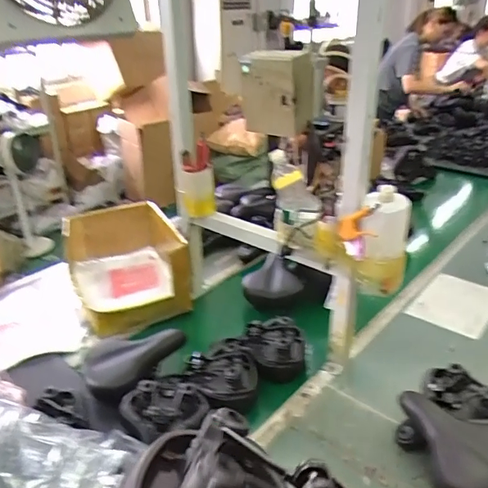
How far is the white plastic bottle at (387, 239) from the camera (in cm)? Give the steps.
Opposite edges: (389, 184), (379, 294)
Real size ≈ 23.3 cm
Size in the image = sqrt((389 - 379)^2 + (294 - 184)^2) = 110 px
Focal length ≈ 470 px
Depth = focal length * real size / size in the image = 470 * 23.3 / 110 = 99.6 cm
